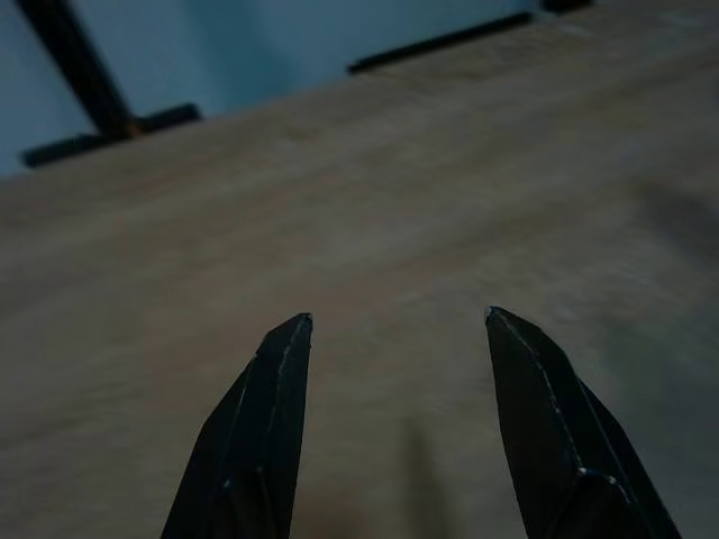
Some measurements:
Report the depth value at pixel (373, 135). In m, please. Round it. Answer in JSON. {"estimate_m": 0.34}
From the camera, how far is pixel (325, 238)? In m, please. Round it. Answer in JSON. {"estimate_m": 0.27}
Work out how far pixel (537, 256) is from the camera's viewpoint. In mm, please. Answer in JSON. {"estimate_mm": 241}
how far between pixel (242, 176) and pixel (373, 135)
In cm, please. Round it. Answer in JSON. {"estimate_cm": 10}
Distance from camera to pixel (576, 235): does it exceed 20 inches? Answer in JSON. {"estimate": false}
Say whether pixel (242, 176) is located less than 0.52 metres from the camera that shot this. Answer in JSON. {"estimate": true}
